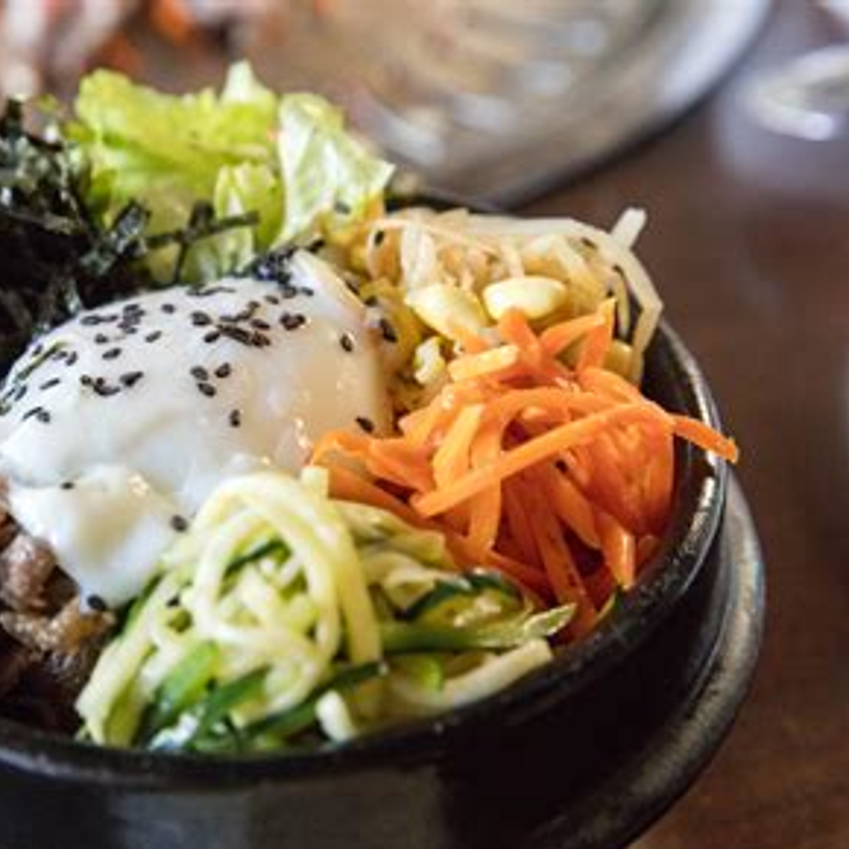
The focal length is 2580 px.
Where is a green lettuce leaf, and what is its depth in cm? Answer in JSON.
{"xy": [221, 165], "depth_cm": 52.4}
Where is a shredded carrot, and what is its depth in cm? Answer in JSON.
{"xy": [531, 464], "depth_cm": 42.6}
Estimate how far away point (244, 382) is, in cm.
44.9
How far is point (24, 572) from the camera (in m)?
0.42
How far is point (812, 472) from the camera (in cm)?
58.1
